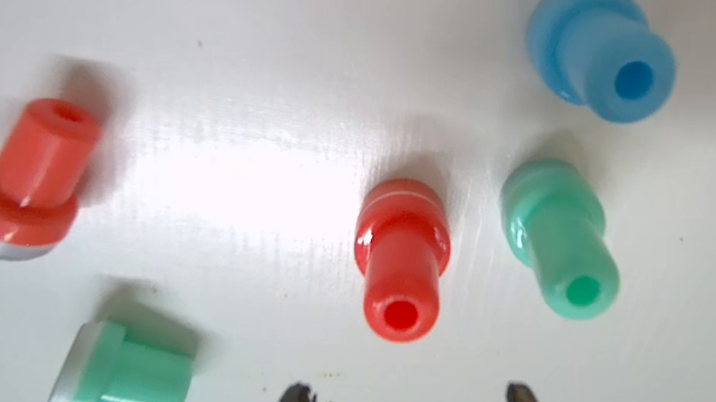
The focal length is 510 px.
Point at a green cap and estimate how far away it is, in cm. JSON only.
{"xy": [551, 206], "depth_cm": 13.2}
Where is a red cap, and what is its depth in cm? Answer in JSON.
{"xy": [404, 244], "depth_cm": 12.7}
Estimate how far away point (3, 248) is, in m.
0.125
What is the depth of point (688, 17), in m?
0.135
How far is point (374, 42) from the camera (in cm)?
13.5
